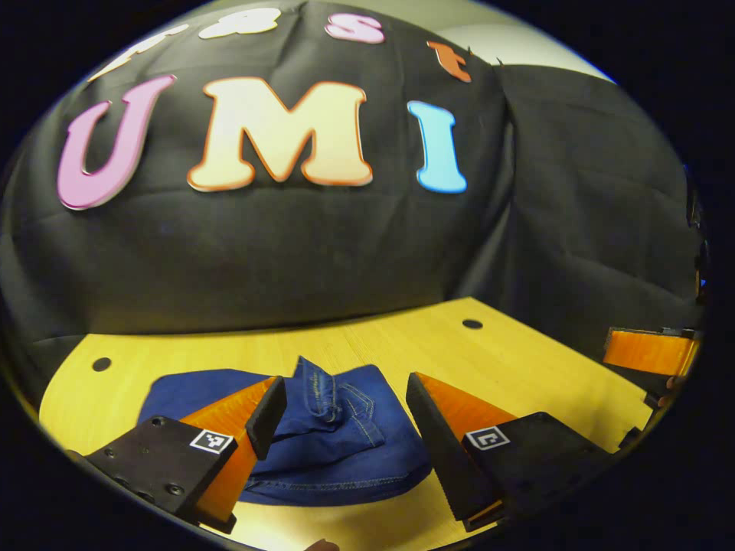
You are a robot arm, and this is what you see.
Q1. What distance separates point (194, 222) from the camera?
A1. The depth is 0.337 m.

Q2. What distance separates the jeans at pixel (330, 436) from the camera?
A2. The depth is 0.206 m.

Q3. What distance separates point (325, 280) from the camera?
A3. The depth is 0.495 m.

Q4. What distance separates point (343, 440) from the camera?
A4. The depth is 0.202 m.

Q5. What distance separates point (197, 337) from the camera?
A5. The depth is 0.403 m.

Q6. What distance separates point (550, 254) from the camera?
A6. The depth is 0.758 m.

